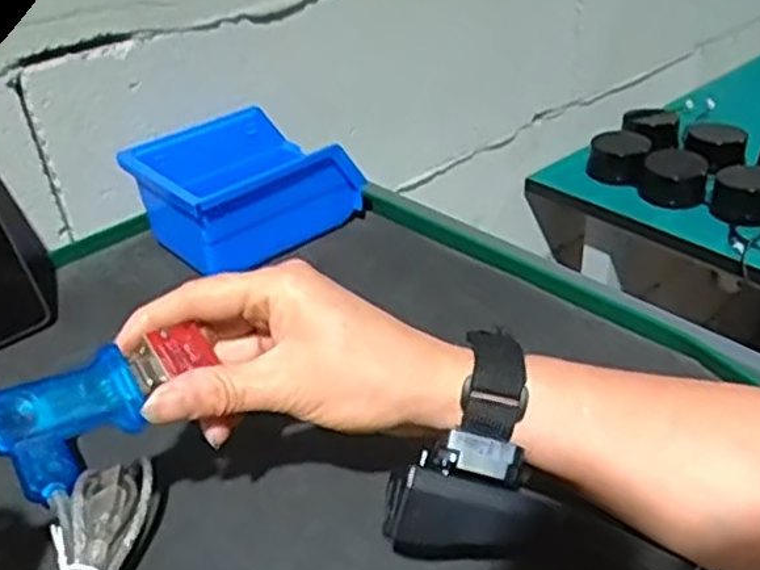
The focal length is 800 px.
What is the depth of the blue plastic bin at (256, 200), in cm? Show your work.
Endpoints: (154, 237), (342, 147)
Actual size: about 15.5 cm
Apparent size = sqrt((342 - 154)^2 + (237 - 147)^2) = 208 px
Distance from the camera = focal length * actual size / apparent size = 800 * 15.5 / 208 = 59.6 cm
